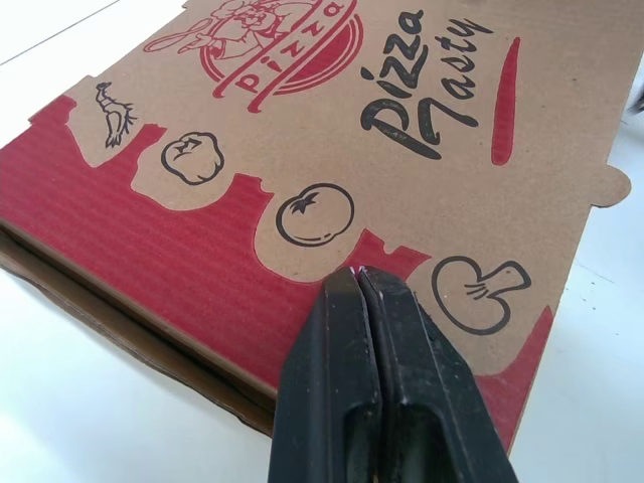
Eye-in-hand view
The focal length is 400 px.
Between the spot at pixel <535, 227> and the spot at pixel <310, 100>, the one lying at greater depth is the spot at pixel <310, 100>.
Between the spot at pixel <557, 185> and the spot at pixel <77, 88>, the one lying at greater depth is the spot at pixel <77, 88>.
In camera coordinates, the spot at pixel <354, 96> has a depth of 0.139 m.
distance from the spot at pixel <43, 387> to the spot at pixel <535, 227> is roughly 0.170 m
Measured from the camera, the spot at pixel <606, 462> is 0.140 m away.
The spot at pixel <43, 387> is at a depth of 0.138 m.
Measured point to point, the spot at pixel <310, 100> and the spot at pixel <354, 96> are 0.016 m apart.
